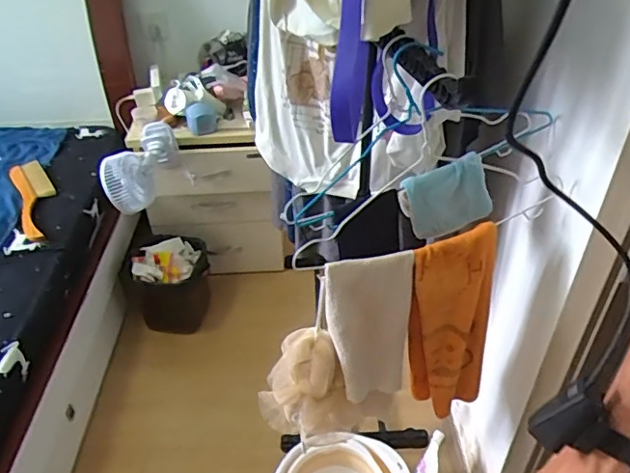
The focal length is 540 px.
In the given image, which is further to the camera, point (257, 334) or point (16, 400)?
point (257, 334)

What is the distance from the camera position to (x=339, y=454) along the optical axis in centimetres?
127.6

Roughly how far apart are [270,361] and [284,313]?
0.598 feet

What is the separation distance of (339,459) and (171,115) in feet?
3.420

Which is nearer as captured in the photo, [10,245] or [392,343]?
[392,343]

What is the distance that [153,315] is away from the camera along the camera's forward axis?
66.00 inches

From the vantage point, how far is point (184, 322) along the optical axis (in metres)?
1.704

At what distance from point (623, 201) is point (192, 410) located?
1295mm

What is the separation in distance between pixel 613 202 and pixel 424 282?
0.258 metres

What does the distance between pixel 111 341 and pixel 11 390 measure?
44.0 centimetres

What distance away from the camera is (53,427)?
131.5 cm

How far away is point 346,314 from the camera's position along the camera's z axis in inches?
29.81

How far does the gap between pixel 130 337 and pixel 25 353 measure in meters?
0.426

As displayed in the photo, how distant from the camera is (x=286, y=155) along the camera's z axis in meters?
1.078

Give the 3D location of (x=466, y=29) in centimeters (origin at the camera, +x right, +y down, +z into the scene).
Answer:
(22.3, -30.5, 80.7)

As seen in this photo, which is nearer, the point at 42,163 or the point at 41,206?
the point at 41,206

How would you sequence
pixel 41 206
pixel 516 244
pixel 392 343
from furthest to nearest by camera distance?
pixel 41 206, pixel 516 244, pixel 392 343

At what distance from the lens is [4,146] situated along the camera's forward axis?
5.733 ft

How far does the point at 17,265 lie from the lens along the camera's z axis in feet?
4.356

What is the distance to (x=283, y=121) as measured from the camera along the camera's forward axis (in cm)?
103.5

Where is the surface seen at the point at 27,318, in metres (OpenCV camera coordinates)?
(-0.671, 0.190, 1.250)

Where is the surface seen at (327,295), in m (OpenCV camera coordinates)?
(0.017, 0.082, 0.750)

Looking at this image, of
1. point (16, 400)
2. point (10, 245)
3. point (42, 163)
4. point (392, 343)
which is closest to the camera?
point (392, 343)
